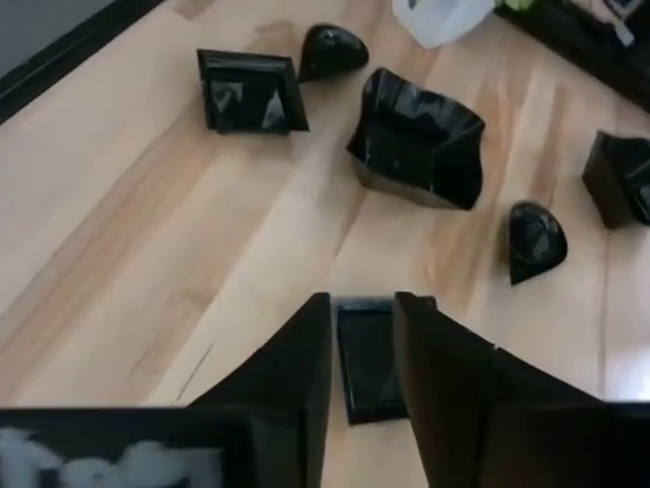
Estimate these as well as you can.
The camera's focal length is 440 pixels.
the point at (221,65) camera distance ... 270 millimetres.
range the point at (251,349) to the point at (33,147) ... 154 millimetres.
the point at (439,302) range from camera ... 265 millimetres.
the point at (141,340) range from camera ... 212 millimetres.
